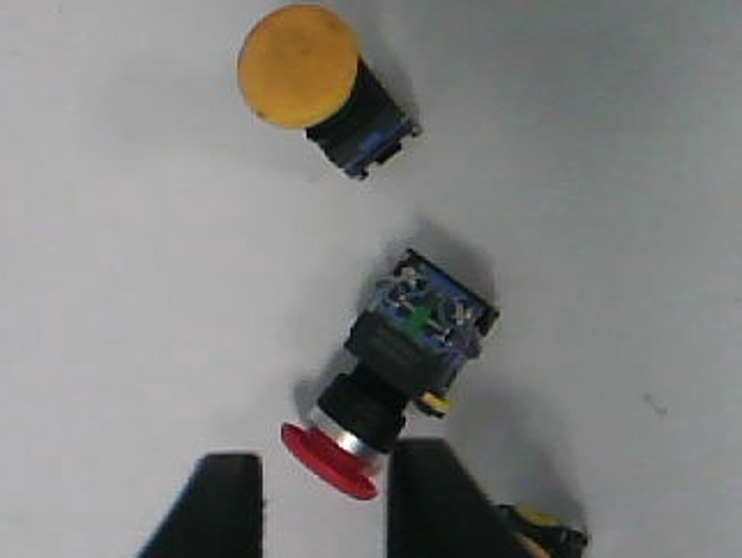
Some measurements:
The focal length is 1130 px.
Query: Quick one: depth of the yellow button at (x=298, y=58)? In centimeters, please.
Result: 33.9 cm.
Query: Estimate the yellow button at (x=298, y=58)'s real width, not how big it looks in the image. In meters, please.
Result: 0.038 m.
